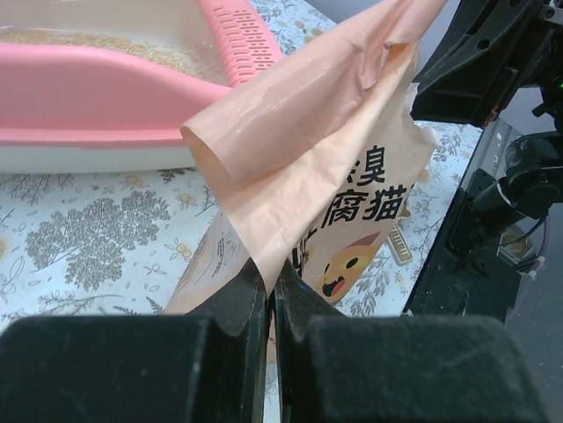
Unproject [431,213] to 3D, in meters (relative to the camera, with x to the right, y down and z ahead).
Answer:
(0.225, -0.002, 0.492)

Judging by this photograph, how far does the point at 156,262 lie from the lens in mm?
335

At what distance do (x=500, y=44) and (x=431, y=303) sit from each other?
284mm

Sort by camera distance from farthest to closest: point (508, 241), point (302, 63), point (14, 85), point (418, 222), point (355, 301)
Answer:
point (508, 241), point (418, 222), point (355, 301), point (14, 85), point (302, 63)

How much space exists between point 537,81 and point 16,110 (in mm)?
446

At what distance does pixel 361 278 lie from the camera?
0.398 metres

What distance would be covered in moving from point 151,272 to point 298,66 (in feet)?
0.909

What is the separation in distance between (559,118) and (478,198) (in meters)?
0.175

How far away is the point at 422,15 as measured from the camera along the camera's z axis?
11.0 centimetres

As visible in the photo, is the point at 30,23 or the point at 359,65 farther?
the point at 30,23

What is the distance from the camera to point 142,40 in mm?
488

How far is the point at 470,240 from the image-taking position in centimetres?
47.9

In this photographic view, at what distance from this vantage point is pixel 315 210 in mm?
104

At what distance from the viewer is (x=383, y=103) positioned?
0.114 metres

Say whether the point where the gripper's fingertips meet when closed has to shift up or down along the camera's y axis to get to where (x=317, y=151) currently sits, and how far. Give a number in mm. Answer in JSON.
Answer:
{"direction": "up", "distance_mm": 38}

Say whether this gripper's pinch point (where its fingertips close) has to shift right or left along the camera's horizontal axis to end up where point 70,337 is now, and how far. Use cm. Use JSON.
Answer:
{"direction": "left", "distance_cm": 1.8}

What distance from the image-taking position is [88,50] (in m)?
0.248

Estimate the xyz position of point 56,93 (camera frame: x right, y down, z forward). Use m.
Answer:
(-0.164, -0.091, 0.257)

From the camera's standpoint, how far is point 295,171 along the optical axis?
0.109 metres

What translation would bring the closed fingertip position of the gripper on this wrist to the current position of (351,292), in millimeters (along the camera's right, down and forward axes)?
(87, 68, 235)

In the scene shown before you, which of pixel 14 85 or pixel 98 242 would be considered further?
pixel 98 242

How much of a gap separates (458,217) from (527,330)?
16.7cm

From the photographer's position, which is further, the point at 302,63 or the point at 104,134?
the point at 104,134

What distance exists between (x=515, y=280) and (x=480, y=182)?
0.535 feet

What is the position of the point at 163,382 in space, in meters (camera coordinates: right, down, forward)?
(-0.010, 0.015, 0.030)

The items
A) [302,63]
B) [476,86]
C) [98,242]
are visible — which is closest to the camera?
[302,63]

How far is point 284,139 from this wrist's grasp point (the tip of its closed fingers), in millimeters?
62
